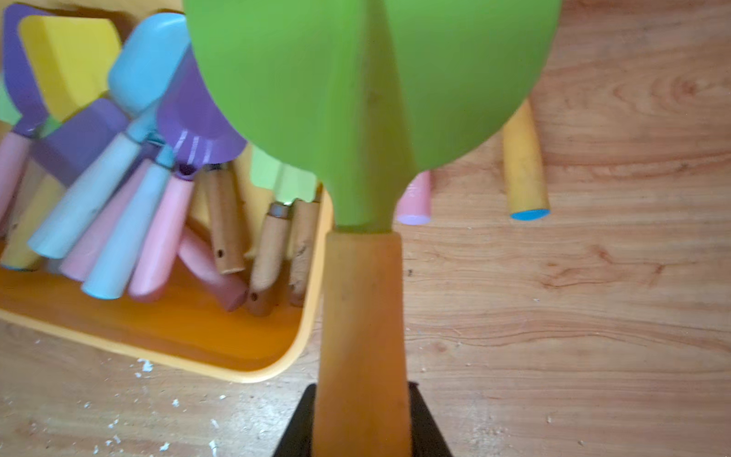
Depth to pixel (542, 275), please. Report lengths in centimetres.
24 cm
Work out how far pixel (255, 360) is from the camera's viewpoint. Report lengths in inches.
9 in
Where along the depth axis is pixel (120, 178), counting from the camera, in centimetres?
25 cm
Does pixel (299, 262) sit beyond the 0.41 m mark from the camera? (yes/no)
no
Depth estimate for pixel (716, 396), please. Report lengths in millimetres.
232 mm
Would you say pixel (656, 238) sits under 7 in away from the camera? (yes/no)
no
